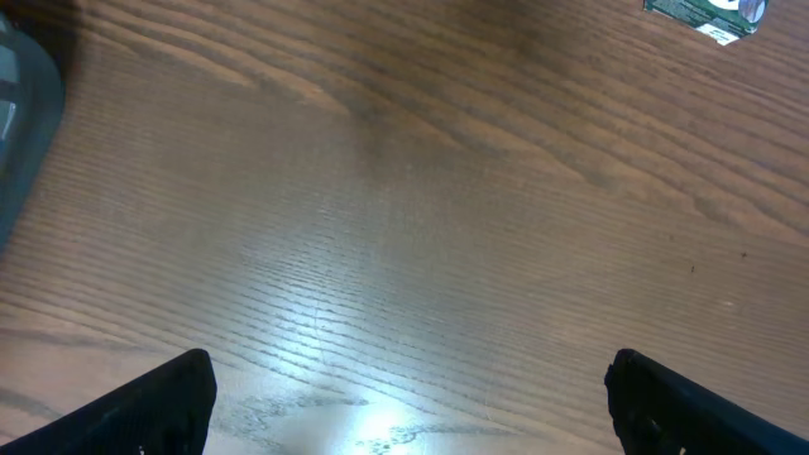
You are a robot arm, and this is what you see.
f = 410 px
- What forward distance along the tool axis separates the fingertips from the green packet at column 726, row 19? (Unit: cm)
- The green packet at column 726, row 19: 20.8 centimeters.
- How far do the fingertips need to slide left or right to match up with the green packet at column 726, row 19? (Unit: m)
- It's 0.195 meters to the right.
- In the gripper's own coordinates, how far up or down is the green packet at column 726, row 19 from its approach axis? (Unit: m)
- Go 0.078 meters up.
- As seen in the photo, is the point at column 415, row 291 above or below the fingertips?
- In the photo, the point at column 415, row 291 is above the fingertips.
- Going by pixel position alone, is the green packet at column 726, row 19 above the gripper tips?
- Yes.
